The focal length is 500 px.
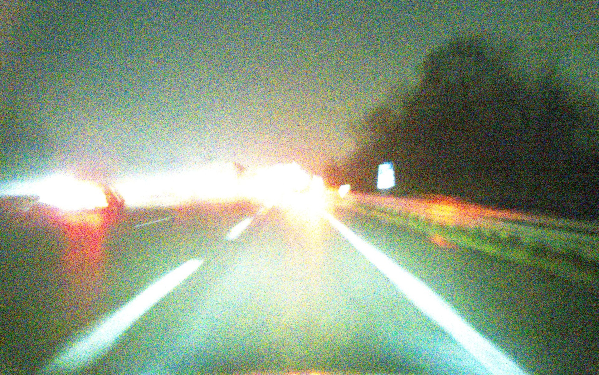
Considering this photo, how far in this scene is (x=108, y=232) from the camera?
53.7ft

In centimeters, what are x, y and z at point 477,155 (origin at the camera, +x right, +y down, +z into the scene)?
(887, -139, 2576)

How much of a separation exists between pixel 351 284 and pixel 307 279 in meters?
0.78

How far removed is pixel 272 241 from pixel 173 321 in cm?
815

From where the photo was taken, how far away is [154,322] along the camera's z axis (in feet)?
19.0

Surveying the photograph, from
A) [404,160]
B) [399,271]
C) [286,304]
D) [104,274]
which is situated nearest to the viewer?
[286,304]

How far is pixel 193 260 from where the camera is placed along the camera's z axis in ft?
33.2

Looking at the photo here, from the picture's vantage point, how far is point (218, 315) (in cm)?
610

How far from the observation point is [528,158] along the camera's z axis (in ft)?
77.5

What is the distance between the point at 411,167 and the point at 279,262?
28654mm

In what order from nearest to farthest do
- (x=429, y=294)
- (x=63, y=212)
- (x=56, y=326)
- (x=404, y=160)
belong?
(x=56, y=326)
(x=429, y=294)
(x=63, y=212)
(x=404, y=160)

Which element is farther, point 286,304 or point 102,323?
point 286,304

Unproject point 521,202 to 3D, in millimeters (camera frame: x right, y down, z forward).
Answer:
(10133, 775, 23539)

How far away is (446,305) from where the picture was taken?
6.65 m

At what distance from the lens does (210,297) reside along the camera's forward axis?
6.97 m

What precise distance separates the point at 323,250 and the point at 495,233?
20.3 feet

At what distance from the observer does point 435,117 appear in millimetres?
36999

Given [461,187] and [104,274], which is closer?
[104,274]

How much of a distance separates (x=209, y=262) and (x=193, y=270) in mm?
1046

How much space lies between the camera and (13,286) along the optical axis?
758cm

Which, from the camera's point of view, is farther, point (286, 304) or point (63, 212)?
point (63, 212)

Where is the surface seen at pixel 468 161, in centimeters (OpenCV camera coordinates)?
(908, -119, 2786)

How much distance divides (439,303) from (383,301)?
2.40 ft
